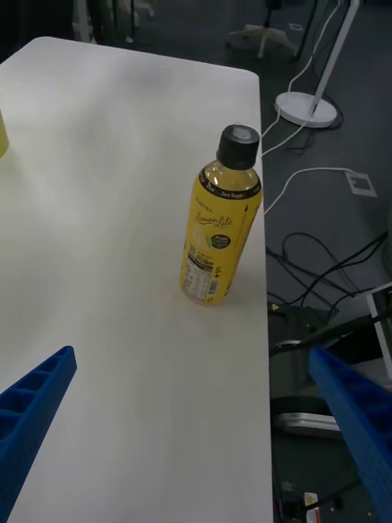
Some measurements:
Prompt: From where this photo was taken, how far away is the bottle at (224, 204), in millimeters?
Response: That's 266 millimeters.

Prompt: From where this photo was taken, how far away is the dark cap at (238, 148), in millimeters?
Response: That's 240 millimeters.

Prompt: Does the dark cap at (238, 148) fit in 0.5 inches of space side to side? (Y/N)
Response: N.

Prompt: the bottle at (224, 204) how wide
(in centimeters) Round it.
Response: About 6 centimeters across.

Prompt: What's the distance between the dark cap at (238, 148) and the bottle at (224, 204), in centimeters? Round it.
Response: approx 5 centimeters

